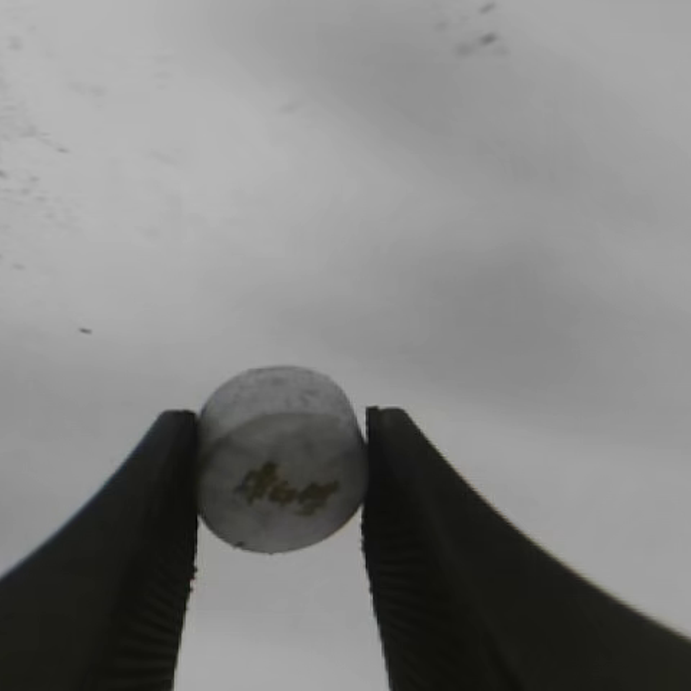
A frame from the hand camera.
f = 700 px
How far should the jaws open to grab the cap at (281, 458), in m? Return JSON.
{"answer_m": 0.026}
